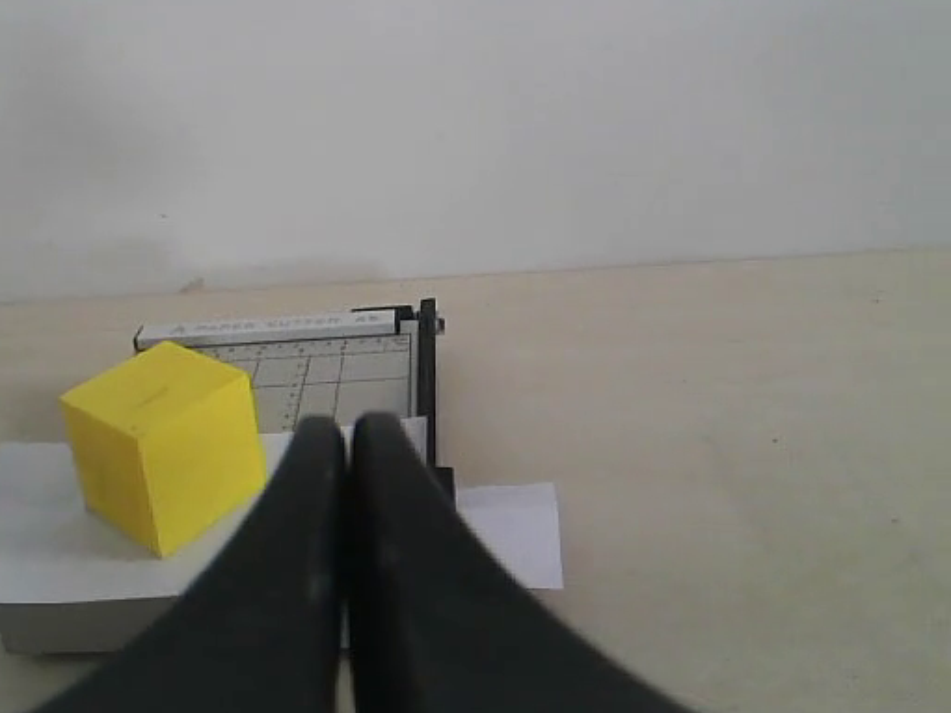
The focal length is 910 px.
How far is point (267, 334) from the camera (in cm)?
55.6
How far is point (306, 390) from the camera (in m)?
0.50
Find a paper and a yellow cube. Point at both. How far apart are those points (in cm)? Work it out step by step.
Paper: pixel (30, 544), depth ≈ 40.6 cm
Yellow cube: pixel (162, 427), depth ≈ 37.6 cm
Offset across the image ≈ 8.6 cm
Depth offset = 40.6 - 37.6 = 3.0 cm
Straight-line distance = sqrt(offset across the image^2 + depth offset^2) = sqrt(8.6^2 + 3.0^2) = 9.1 cm
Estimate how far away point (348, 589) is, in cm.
10.2
